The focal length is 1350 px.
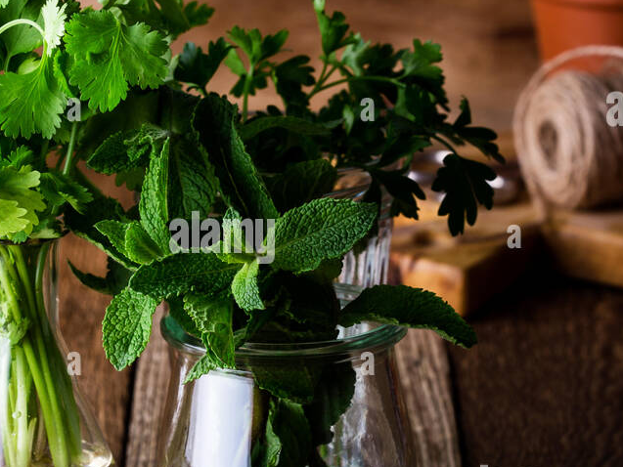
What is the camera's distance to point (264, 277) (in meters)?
0.51

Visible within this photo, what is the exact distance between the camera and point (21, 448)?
57 cm

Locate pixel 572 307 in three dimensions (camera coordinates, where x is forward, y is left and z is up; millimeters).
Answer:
(1035, -197, -56)

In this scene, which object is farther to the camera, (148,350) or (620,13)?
(620,13)

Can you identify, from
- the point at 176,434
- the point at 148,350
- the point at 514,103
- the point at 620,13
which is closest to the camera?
the point at 176,434

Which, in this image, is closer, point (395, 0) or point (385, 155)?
point (385, 155)

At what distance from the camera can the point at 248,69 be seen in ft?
2.19

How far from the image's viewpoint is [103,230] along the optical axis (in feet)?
1.70

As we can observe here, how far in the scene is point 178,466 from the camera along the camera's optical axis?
23.6 inches

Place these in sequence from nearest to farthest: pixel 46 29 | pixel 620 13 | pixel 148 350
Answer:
1. pixel 46 29
2. pixel 148 350
3. pixel 620 13

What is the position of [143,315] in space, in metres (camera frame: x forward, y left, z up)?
(0.52, 0.07, -0.03)

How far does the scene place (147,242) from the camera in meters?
0.52

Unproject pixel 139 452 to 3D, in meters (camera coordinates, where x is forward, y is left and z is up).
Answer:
(0.78, 0.10, -0.13)

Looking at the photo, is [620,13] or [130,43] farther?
[620,13]

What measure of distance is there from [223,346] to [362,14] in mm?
965

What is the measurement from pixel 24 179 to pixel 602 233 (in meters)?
0.67

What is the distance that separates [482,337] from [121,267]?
1.45 ft

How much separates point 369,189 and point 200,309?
0.43 feet

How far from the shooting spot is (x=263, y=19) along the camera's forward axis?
1.43 m

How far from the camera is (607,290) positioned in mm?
1076

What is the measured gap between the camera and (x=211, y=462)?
1.90 ft

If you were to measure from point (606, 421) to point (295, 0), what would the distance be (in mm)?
722

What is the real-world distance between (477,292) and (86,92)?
1.86ft
